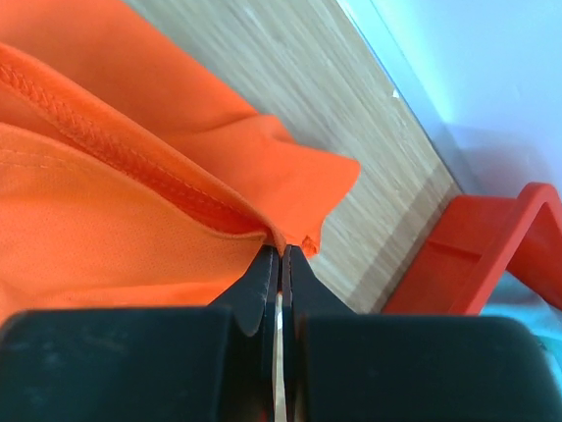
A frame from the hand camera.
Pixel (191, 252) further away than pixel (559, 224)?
no
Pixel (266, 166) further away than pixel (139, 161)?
yes
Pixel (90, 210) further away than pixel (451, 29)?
no
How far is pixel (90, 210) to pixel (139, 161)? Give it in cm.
Around 3.2 centimeters, point to point.
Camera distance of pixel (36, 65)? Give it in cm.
The camera is 15.0 centimeters from pixel (36, 65).
